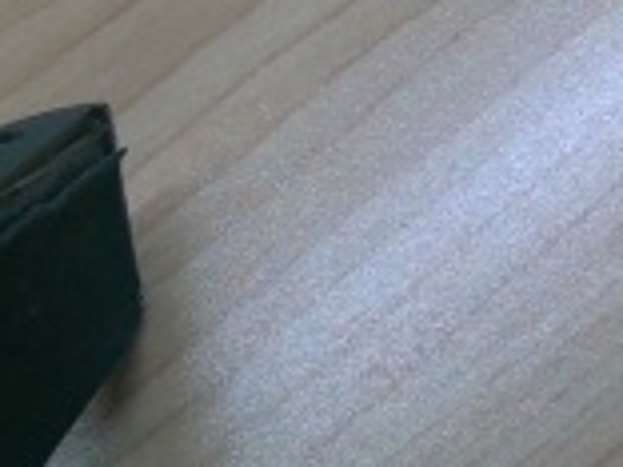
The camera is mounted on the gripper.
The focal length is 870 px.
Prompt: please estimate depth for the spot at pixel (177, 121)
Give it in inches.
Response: 4.3

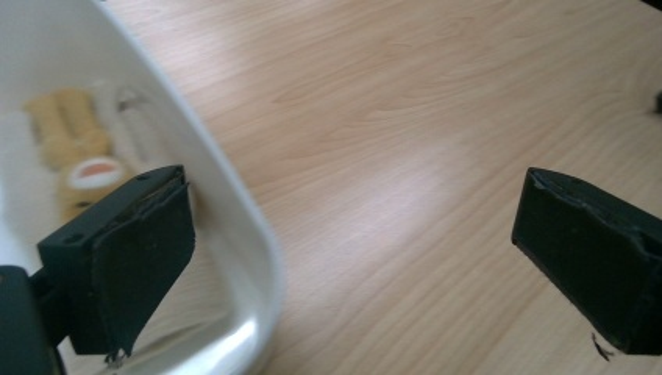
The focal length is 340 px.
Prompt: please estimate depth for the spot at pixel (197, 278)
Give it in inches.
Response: 6.9

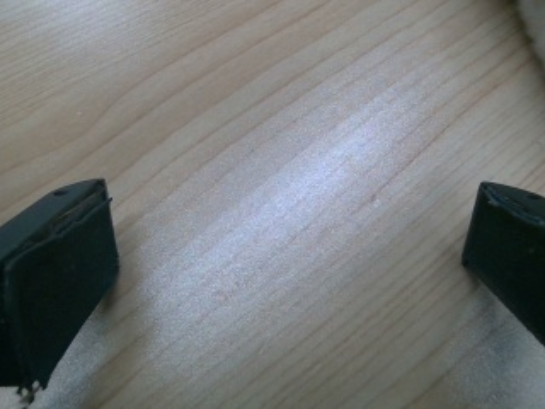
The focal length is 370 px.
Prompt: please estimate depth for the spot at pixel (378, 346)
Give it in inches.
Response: 3.6

